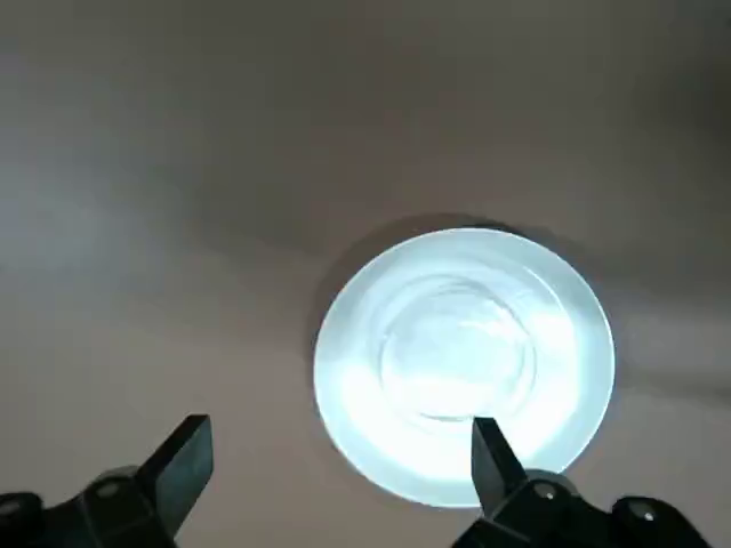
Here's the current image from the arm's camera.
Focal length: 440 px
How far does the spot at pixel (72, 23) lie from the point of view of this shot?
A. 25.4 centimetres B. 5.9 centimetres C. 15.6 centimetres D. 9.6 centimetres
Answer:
A
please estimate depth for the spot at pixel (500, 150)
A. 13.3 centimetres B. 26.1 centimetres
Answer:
B
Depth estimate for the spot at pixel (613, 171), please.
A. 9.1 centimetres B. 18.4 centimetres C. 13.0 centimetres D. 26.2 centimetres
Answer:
D
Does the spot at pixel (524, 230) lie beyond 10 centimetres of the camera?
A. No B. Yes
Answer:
B
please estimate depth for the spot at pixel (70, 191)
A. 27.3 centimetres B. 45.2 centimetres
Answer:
A
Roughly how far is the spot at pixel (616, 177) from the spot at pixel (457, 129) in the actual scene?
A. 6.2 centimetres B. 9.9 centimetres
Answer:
B
